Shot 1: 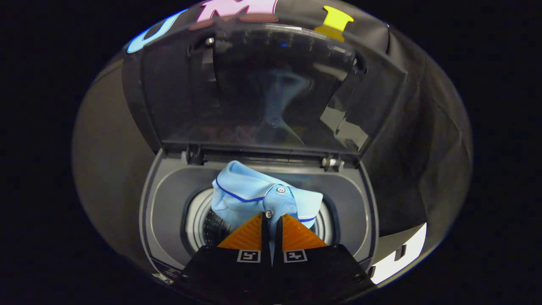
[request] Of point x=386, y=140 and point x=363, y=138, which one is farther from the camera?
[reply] point x=386, y=140
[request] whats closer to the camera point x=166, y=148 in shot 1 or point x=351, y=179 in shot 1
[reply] point x=166, y=148 in shot 1
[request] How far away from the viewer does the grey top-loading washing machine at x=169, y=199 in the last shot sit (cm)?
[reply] 18.0
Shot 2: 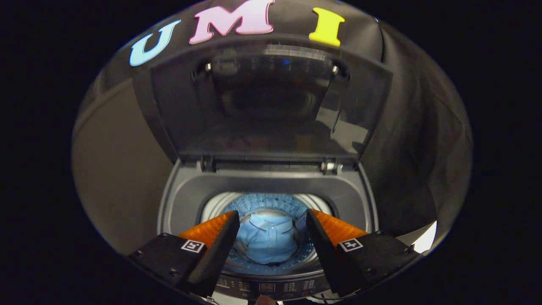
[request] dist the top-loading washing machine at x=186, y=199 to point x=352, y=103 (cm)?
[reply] 34.9
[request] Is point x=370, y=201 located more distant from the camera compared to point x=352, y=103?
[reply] yes
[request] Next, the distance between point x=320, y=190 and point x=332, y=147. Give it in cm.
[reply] 10.8
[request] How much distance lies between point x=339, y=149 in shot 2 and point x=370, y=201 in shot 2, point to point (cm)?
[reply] 13.2
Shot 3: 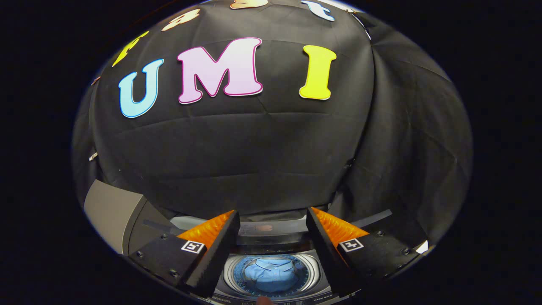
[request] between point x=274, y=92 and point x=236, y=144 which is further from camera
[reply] point x=236, y=144
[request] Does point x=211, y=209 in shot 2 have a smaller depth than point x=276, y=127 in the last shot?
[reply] yes
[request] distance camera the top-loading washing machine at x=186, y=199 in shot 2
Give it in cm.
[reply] 22.0
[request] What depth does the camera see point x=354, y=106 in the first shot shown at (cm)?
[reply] 16.7
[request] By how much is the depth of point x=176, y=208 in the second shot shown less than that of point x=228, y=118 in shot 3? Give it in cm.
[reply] 33.3
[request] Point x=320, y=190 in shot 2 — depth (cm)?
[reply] 27.7
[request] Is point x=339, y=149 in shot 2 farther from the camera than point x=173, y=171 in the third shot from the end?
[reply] yes
